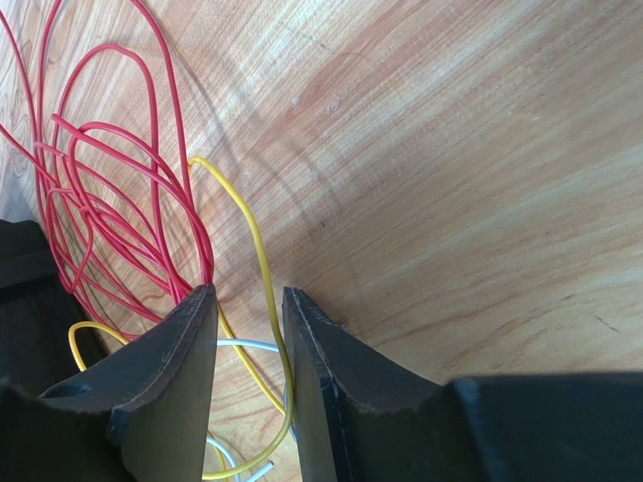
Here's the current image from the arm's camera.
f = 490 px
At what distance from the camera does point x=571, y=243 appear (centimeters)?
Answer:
10.4 cm, roughly.
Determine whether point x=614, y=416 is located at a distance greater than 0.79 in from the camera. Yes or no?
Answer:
yes
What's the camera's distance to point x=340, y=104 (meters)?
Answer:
0.124 m, roughly.
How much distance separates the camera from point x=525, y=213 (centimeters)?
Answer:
It's 10.7 cm away.
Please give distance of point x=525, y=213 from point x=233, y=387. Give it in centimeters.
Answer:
About 12.4 cm apart.
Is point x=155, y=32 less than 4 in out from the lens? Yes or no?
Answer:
no
